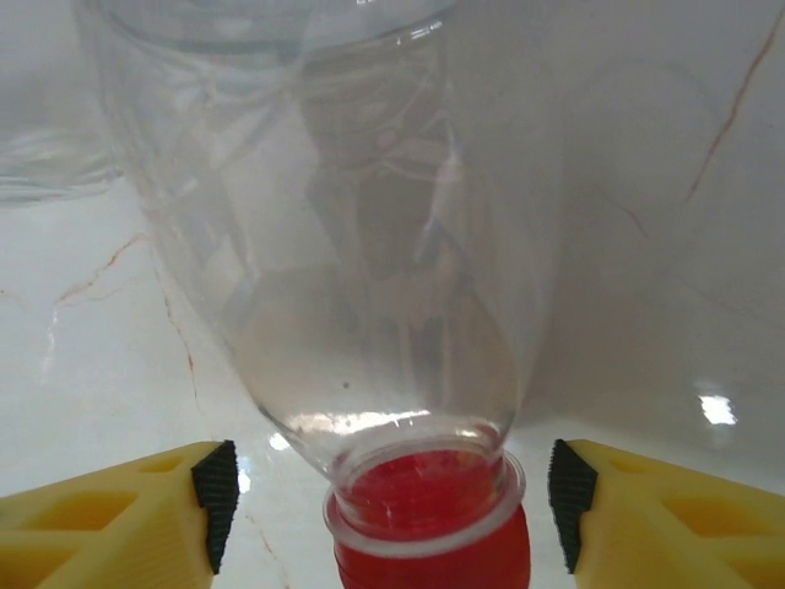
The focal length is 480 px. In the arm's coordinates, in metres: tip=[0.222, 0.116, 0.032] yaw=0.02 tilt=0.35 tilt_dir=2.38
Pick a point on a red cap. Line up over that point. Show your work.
Red cap: pixel (423, 534)
Going straight down, the gripper lands at: (396, 466)
Error right in the picture ≈ 0.009 m
Error up in the picture ≈ 0.004 m
Picture right, in the arm's axes = (cos(yaw), sin(yaw)) = (cos(0.02), sin(0.02)) = (1.000, 0.020)
Picture up, in the arm's axes = (-sin(yaw), cos(yaw)) = (-0.020, 1.000)
Move = error right × picture right + error up × picture up = 0.009 × (1.000, 0.020) + 0.004 × (-0.020, 1.000) = (0.009, 0.004) m
Goal = tip + move = (0.222, 0.116) + (0.009, 0.004) = (0.231, 0.120) m
Distance to move = √(0.009² + 0.004²) = 0.010 m
Lined up to begin with (within 0.02 m)? 0.010 < 0.02, so yes
